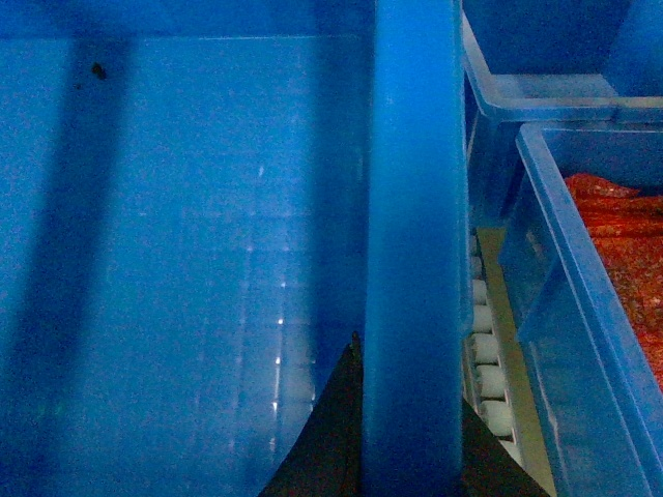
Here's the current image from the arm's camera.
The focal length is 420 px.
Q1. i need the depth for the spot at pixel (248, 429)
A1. 0.216 metres

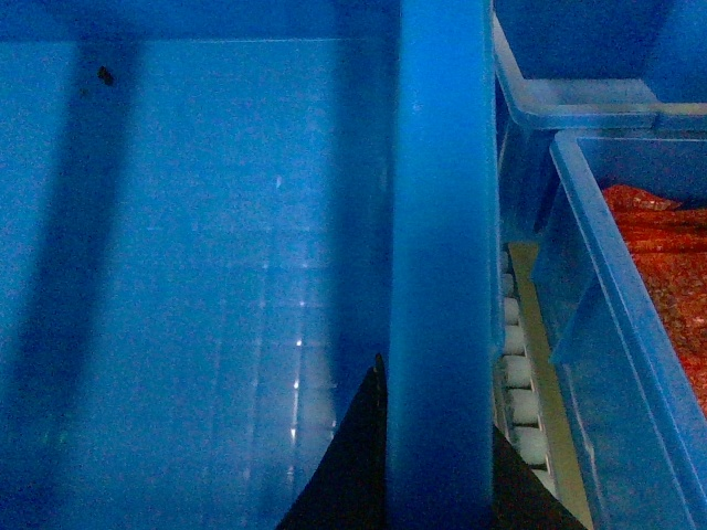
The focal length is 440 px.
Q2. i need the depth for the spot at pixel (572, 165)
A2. 0.345 metres

